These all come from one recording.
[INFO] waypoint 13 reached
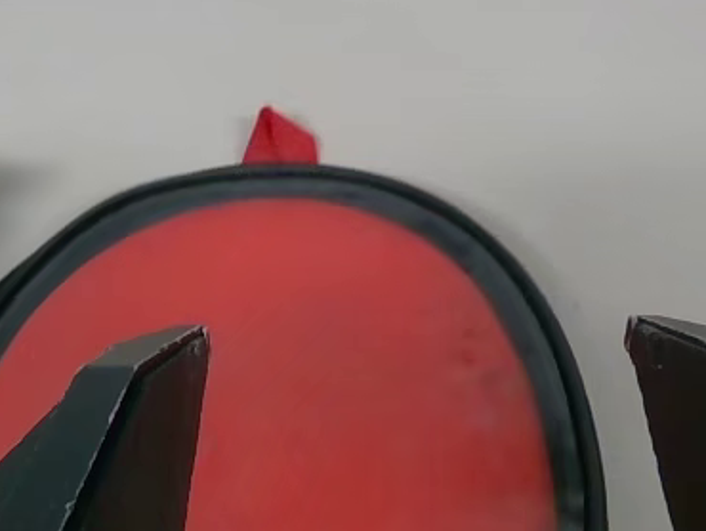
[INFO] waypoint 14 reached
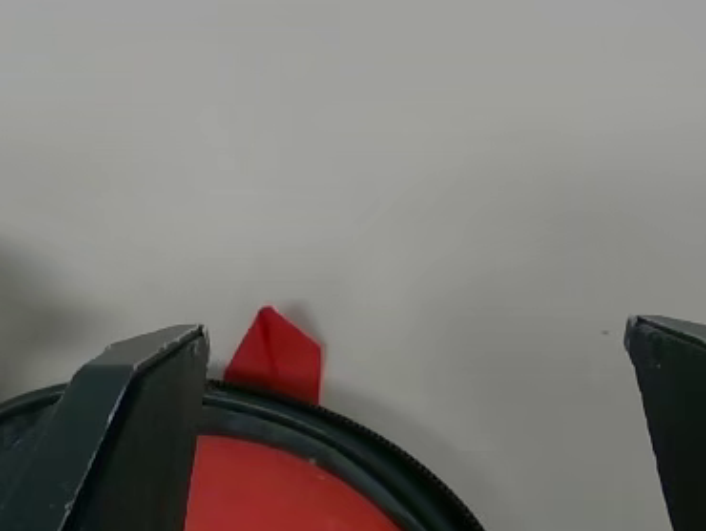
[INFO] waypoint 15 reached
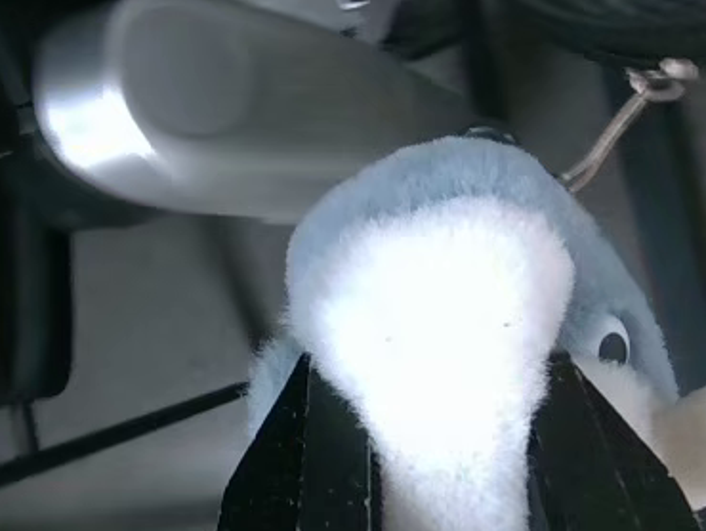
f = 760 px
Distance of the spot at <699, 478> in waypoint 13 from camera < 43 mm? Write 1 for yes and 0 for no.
0

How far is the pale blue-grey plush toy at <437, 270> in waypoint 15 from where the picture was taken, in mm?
74 mm

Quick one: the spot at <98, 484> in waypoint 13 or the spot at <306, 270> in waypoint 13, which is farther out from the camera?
The spot at <306, 270> in waypoint 13

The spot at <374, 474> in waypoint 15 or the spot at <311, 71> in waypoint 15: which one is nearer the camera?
The spot at <374, 474> in waypoint 15

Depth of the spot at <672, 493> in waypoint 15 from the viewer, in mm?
69 mm

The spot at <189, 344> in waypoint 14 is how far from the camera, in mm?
94 mm

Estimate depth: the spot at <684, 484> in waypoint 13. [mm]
90 mm

